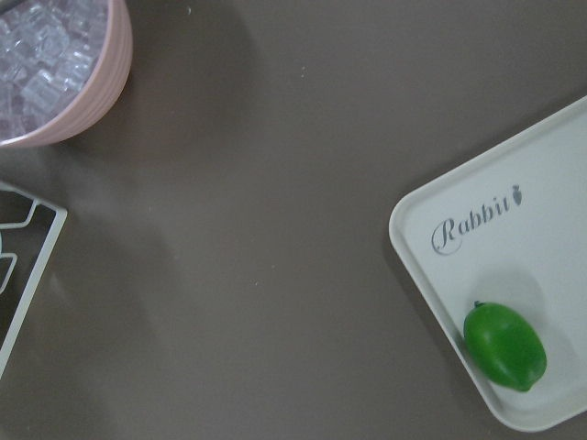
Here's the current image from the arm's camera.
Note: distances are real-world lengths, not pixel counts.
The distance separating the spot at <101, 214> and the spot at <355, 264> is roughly 9 inches.
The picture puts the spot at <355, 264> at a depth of 15 inches.
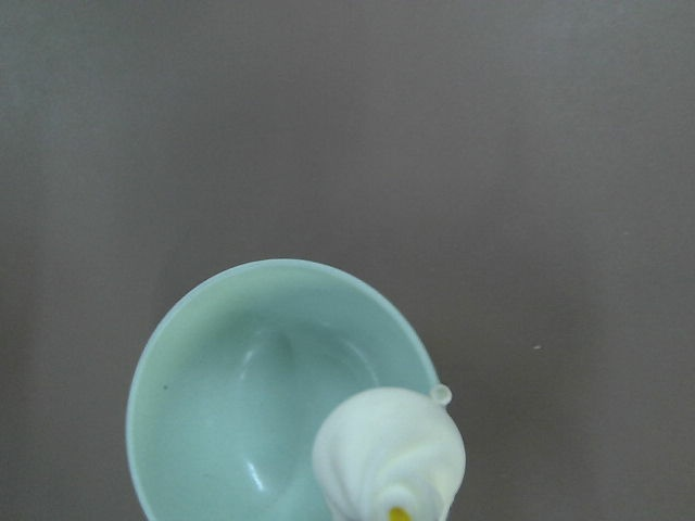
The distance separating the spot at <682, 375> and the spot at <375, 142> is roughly 7 inches.
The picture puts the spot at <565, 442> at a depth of 9 inches.
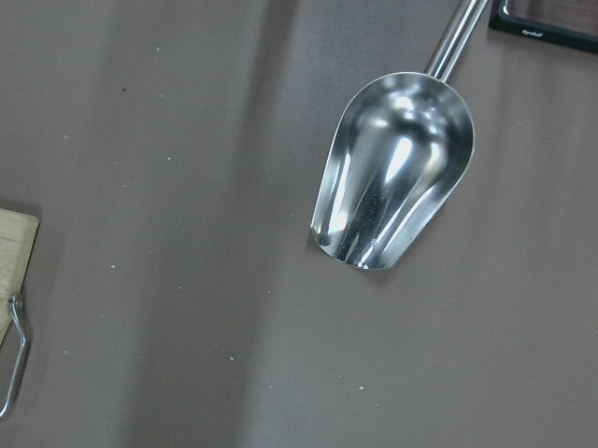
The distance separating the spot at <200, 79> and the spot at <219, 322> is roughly 8 inches.
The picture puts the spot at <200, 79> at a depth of 14 inches.
